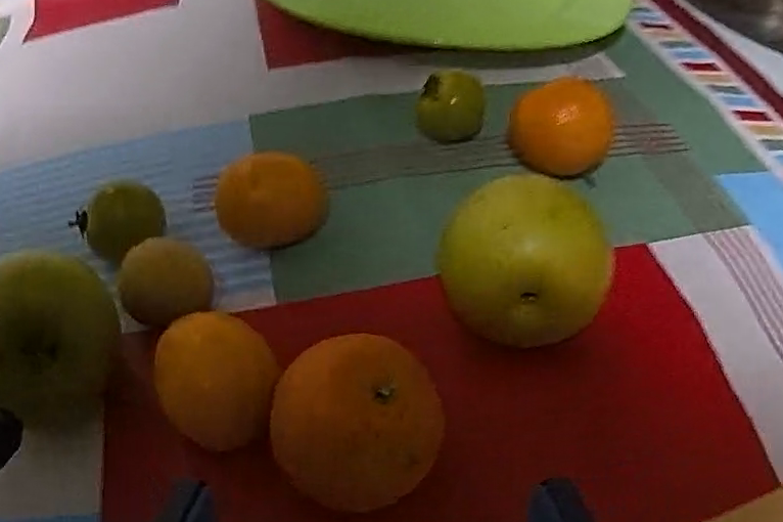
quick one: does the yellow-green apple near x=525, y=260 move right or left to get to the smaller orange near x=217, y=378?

Left

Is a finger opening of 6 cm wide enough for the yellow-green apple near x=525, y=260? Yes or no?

Yes

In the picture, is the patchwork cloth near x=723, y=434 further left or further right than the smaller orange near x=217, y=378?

Right

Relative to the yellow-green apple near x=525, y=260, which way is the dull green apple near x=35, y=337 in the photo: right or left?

Left

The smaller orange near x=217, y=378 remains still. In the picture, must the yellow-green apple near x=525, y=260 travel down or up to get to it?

Down

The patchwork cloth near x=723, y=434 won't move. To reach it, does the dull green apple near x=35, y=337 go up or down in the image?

Down

